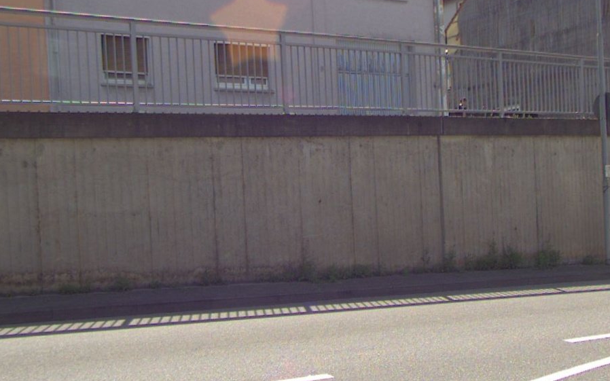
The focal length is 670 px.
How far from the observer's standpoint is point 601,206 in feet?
46.5

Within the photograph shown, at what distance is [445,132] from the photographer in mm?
12451

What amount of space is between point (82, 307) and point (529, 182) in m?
9.26

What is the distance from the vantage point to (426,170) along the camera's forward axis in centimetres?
1222

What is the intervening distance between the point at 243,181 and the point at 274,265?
137cm

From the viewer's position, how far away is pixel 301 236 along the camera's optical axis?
1080 centimetres

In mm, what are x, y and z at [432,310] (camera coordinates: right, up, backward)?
(1583, -1436, -8328)

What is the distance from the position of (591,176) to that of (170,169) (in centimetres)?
955

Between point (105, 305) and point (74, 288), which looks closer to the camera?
point (105, 305)

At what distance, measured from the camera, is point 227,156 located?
33.3ft

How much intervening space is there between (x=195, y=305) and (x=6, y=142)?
316 cm

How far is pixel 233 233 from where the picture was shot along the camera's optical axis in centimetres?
1019

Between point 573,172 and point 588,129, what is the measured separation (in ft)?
3.38

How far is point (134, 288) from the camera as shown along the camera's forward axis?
8.98 m

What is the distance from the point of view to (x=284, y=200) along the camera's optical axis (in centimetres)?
1066

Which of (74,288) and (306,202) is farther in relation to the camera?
(306,202)

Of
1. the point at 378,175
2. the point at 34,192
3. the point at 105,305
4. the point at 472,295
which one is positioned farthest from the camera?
the point at 378,175

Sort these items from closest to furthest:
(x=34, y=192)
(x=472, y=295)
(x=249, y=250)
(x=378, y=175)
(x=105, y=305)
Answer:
(x=105, y=305)
(x=34, y=192)
(x=472, y=295)
(x=249, y=250)
(x=378, y=175)

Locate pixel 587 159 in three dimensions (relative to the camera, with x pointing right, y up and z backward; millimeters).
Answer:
(6117, 644, -14545)

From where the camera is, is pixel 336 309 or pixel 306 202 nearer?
pixel 336 309

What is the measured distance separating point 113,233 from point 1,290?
1.57 metres

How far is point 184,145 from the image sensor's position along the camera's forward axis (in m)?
9.78

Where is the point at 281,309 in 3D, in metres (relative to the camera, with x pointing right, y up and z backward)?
(-0.30, -1.45, -8.47)
